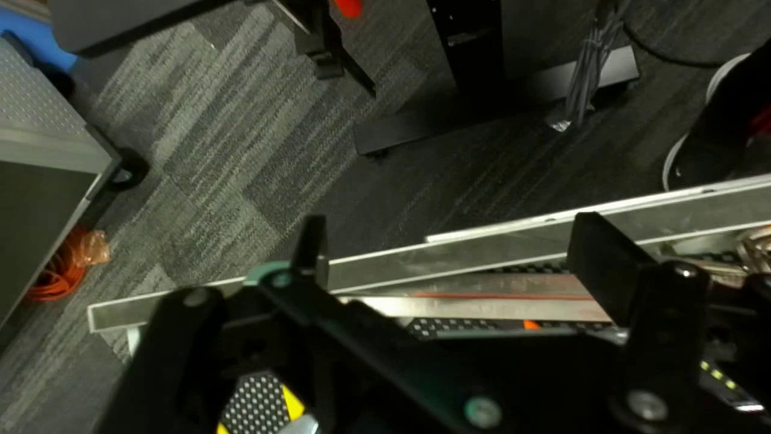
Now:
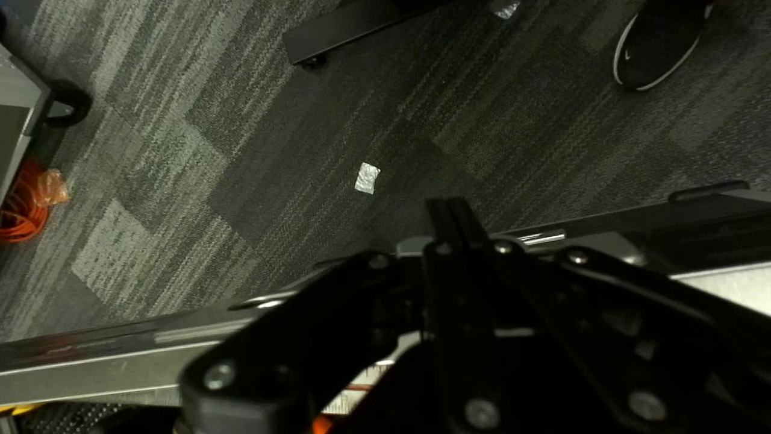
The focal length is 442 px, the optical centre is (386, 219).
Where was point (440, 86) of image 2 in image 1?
[496, 185]
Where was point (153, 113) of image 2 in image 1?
[210, 185]
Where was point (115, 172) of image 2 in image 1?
[162, 238]
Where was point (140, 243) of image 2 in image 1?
hidden
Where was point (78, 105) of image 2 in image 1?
[136, 171]
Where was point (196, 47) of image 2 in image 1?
[261, 128]
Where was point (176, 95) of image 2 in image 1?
[236, 170]
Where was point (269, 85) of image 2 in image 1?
[330, 170]
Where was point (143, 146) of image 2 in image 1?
[195, 216]
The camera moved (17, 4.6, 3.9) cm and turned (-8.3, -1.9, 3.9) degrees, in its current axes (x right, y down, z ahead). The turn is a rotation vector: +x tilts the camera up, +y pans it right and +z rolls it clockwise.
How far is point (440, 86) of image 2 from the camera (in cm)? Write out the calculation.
Match in image 1: (496, 185)
Lens distortion: small
Corrected for the turn = (496, 185) rotated by (8.3, 1.9, -3.9) degrees = (510, 111)
Disparity in x = 510 - 440 = 70 px
Pixels from centre = 510 - 386 = 124 px
Depth = (focal length * move right - pixels from centre * move ahead) / disparity = (442 * 17 - 124 * 3.9) / 70 = (7514 - 483.6) / 70 = 7030.4 / 70 = 100.4 cm
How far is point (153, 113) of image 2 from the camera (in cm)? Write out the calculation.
Match in image 1: (210, 185)
Lens distortion: small
Corrected for the turn = (210, 185) rotated by (8.3, 1.9, -3.9) degrees = (219, 132)
Disparity in x = 219 - 153 = 66 px
Pixels from centre = 219 - 386 = -167 px
Depth = (focal length * move right - pixels from centre * move ahead) / disparity = (442 * 17 - (-167) * 3.9) / 66 = (7514 - (-651.3)) / 66 = 8165.3 / 66 = 123.7 cm
